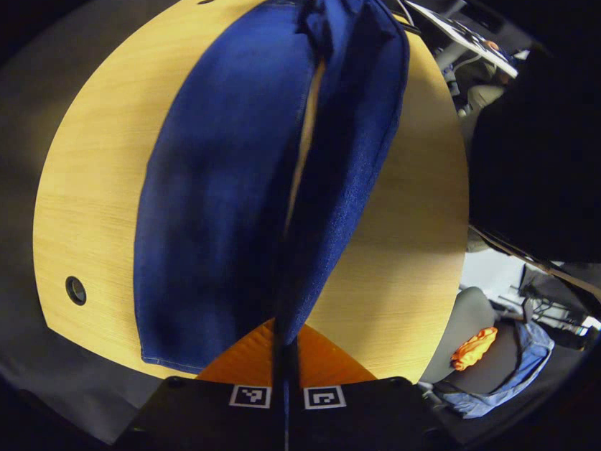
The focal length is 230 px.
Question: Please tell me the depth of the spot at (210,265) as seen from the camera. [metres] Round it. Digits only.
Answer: 0.25

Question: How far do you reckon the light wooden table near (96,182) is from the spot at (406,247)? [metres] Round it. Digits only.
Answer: 0.47

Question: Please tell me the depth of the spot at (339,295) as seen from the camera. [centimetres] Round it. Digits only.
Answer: 28

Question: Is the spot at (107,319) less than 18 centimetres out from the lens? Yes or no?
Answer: no

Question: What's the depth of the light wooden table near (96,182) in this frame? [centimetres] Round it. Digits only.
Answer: 25

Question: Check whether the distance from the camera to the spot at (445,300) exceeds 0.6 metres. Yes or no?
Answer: no

